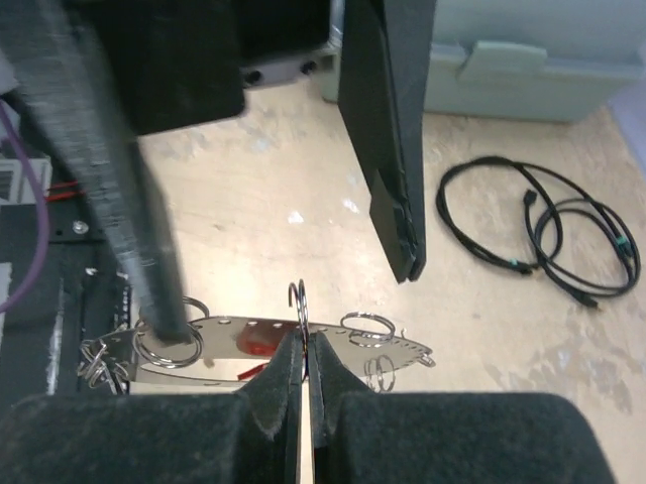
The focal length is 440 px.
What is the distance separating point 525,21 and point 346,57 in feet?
1.541

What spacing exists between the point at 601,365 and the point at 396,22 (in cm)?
53.4

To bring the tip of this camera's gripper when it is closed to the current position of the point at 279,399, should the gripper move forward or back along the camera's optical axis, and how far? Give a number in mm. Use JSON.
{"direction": "back", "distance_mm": 66}

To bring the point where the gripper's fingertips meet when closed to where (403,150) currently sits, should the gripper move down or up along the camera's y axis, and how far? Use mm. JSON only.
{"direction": "up", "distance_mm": 52}

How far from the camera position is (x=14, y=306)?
0.406 metres

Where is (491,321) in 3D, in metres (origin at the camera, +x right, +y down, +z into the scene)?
(0.191, 0.090, 0.501)

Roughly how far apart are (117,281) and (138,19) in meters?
0.376

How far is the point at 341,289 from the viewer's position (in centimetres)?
48.4

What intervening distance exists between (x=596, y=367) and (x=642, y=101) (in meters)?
0.444

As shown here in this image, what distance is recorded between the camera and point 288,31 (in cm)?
14.8

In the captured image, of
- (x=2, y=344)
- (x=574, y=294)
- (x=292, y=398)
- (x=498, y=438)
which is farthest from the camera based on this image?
(x=574, y=294)

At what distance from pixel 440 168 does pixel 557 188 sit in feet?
0.558

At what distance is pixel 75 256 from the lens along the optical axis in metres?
0.439

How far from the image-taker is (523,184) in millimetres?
599

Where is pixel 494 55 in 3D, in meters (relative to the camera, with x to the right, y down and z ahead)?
(0.196, -0.213, 0.507)

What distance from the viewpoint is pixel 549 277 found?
21.29 inches

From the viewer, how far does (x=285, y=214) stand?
1.679 feet

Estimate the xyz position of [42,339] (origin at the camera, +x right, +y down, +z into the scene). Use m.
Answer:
(-0.262, 0.091, 0.399)

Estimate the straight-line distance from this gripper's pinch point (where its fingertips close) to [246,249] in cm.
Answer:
34.5

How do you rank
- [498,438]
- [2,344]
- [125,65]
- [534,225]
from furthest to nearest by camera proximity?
[534,225], [2,344], [125,65], [498,438]

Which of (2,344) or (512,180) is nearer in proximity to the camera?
(2,344)

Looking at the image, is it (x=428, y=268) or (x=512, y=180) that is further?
(x=512, y=180)

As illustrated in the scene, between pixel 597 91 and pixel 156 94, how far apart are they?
2.086 feet

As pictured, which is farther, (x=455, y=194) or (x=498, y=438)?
(x=455, y=194)

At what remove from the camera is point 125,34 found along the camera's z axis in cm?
11.6

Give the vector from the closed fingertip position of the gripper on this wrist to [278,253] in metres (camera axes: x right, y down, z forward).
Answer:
(-0.045, -0.015, 0.341)

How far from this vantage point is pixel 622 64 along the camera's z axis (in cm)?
56.1
